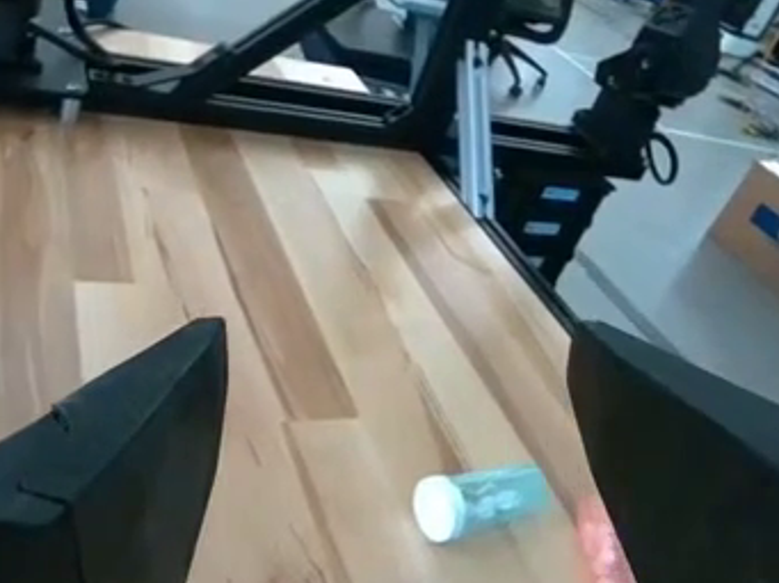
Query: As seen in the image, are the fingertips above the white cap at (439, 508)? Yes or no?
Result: Yes.
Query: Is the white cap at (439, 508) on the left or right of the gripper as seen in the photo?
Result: Right, no doubt.
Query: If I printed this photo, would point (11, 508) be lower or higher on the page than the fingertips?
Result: Point (11, 508) is lower in the photo.
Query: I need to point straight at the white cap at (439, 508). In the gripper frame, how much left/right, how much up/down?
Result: It's 1.2 inches to the right and 6.7 inches down in the gripper's frame.
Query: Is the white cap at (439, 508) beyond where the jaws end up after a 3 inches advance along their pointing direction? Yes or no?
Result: Yes
